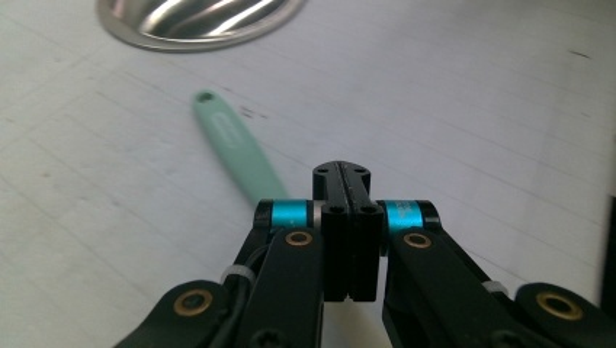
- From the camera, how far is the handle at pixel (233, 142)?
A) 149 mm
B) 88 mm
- A
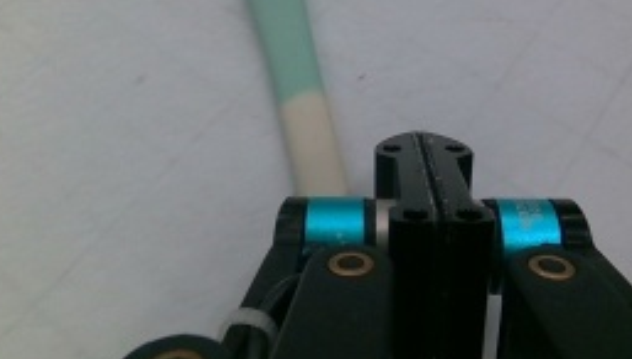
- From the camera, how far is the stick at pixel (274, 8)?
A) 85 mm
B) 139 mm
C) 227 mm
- B
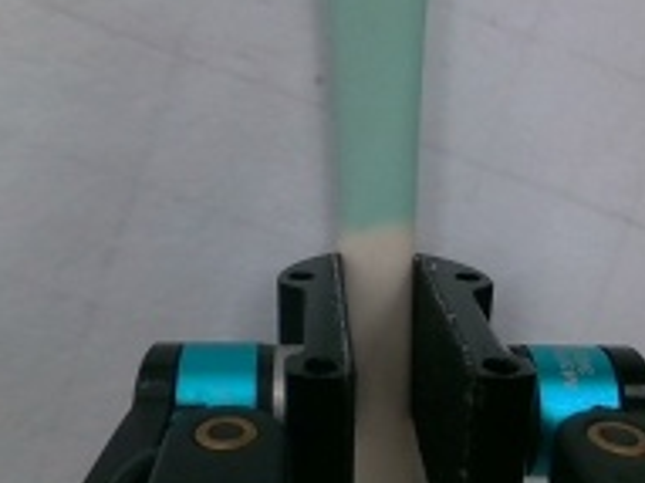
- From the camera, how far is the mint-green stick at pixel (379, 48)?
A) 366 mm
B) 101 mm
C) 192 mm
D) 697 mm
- B
